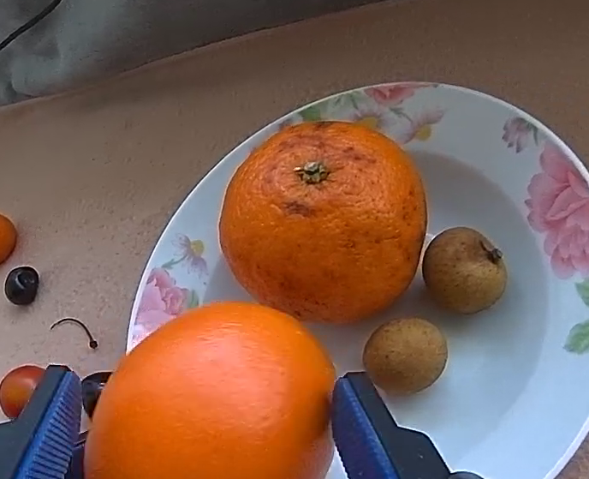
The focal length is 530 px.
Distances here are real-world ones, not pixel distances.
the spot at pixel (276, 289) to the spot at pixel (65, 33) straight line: 0.266 metres
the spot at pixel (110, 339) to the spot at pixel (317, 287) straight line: 0.132 metres
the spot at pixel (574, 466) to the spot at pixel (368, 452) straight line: 0.088 metres
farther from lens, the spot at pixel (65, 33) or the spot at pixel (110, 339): the spot at pixel (65, 33)
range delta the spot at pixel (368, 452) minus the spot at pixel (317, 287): -0.066 metres
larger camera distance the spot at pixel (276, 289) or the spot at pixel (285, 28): the spot at pixel (285, 28)
